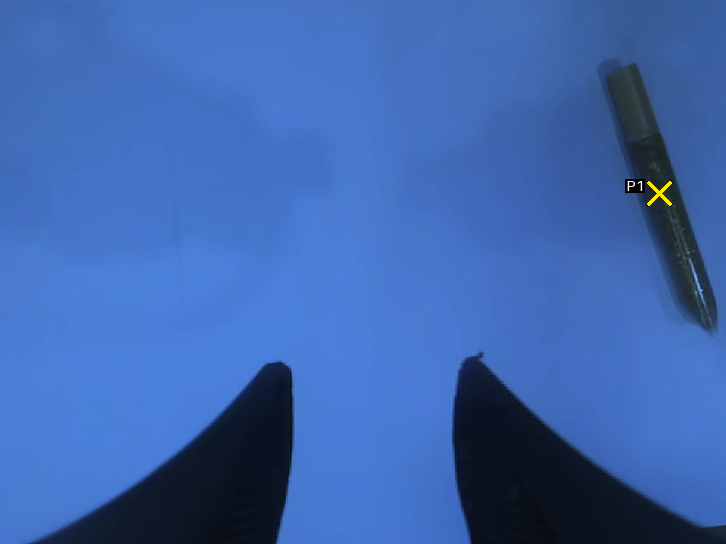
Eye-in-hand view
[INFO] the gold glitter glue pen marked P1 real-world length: 12.1 cm.
